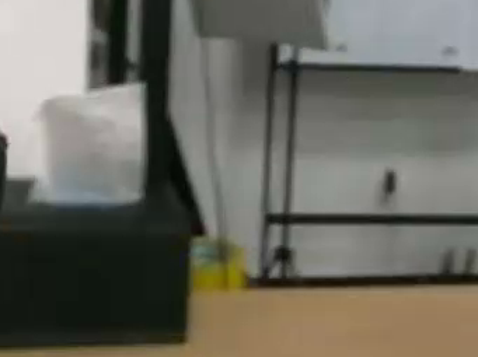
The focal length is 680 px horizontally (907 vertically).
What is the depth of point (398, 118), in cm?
315.1
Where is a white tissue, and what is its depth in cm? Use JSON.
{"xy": [94, 130], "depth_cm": 62.0}
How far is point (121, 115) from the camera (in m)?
0.62
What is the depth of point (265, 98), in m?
2.98
